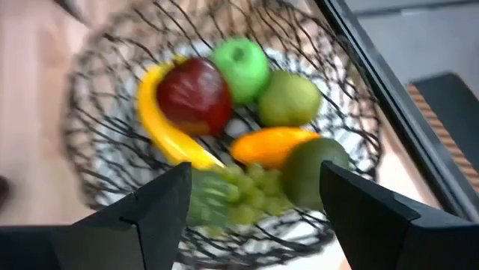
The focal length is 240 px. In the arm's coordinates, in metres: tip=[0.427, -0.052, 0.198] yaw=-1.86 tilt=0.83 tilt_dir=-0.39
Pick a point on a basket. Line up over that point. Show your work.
Basket: pixel (162, 29)
Going straight down, the gripper lands at: (233, 215)
Error right in the image ≈ -0.114 m
Error up in the image ≈ 0.297 m
Image right, in the arm's axes = (cos(yaw), sin(yaw)) = (cos(-1.86), sin(-1.86)) = (-0.285, -0.958)
Image up, in the arm's axes = (-sin(yaw), cos(yaw)) = (0.958, -0.285)
Move = error right · image right + error up · image up = -0.114 · (-0.285, -0.958) + 0.297 · (0.958, -0.285) = (0.317, 0.025) m
New position = tip + move = (0.427, -0.052) + (0.317, 0.025) = (0.744, -0.027) m
Length of the move = √(0.317² + 0.025²) = 0.318 m
Already lined up (within 0.02 m)? 0.318 ≥ 0.02, so no
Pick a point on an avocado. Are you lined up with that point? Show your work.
Avocado: pixel (322, 149)
Going straight down, the gripper lands at: (233, 215)
Error right in the image ≈ 0.079 m
Error up in the image ≈ 0.056 m
Image right, in the arm's axes = (cos(yaw), sin(yaw)) = (cos(-1.86), sin(-1.86)) = (-0.285, -0.958)
Image up, in the arm's axes = (-sin(yaw), cos(yaw)) = (0.958, -0.285)
Move = error right · image right + error up · image up = 0.079 · (-0.285, -0.958) + 0.056 · (0.958, -0.285) = (0.031, -0.092) m
New position = tip + move = (0.427, -0.052) + (0.031, -0.092) = (0.458, -0.144) m
Length of the move = √(0.031² + (-0.092)²) = 0.097 m
Lined up (within 0.02 m)? 0.097 ≥ 0.02, so no
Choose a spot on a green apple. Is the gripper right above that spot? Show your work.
Green apple: pixel (238, 57)
Going straight down, the gripper lands at: (233, 215)
Error right in the image ≈ 0.002 m
Error up in the image ≈ 0.178 m
Image right, in the arm's axes = (cos(yaw), sin(yaw)) = (cos(-1.86), sin(-1.86)) = (-0.285, -0.958)
Image up, in the arm's axes = (-sin(yaw), cos(yaw)) = (0.958, -0.285)
Move = error right · image right + error up · image up = 0.002 · (-0.285, -0.958) + 0.178 · (0.958, -0.285) = (0.170, -0.053) m
New position = tip + move = (0.427, -0.052) + (0.170, -0.053) = (0.597, -0.105) m
Length of the move = √(0.170² + (-0.053)²) = 0.178 m
Lined up (within 0.02 m)? 0.178 ≥ 0.02, so no
